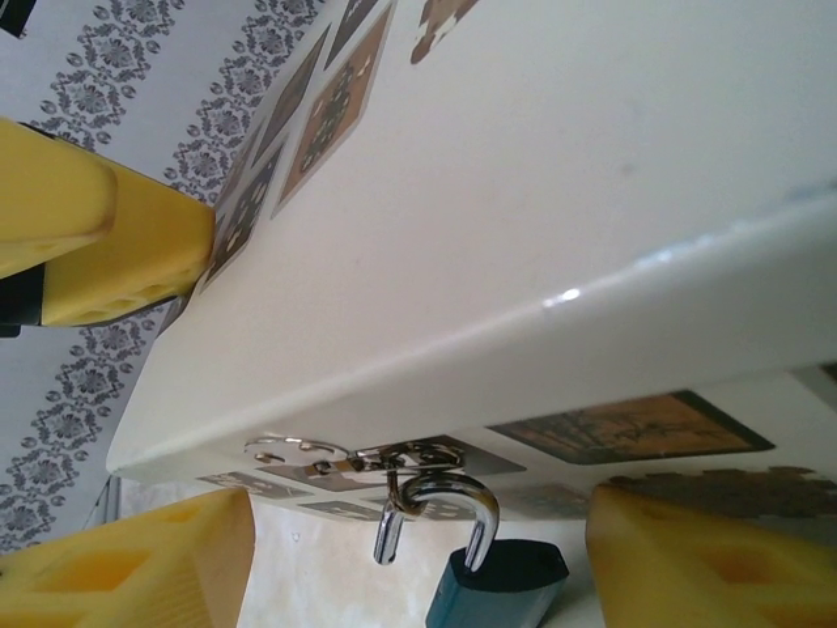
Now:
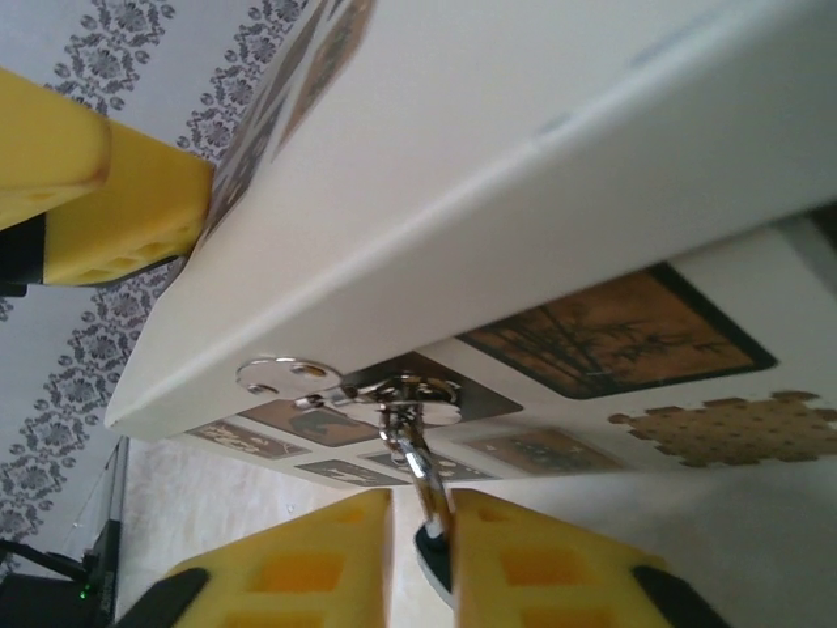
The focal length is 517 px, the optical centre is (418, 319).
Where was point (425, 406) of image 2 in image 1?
moved
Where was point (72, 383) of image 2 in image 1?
[61, 419]
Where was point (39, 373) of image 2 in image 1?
[27, 410]
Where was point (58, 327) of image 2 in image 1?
[46, 363]
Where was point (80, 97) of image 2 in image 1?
[66, 133]
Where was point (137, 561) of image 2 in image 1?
hidden
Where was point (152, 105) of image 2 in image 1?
[138, 138]
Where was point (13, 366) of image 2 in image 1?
[0, 404]
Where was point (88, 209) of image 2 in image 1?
[93, 248]
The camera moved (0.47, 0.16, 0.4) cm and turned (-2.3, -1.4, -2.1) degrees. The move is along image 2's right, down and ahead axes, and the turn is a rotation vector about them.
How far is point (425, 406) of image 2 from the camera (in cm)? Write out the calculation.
Match in image 1: it moved, so can't triangulate
Depth by eye: about 8.2 cm
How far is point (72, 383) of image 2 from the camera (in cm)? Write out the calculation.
Match in image 1: (61, 419)
Lens distortion: small
Corrected for the turn = (61, 419) rotated by (2.3, 1.4, 2.1) degrees = (79, 384)
Parallax in x = 79 - 72 = 7 px, too small to triangulate
Depth by eye: about 61.6 cm
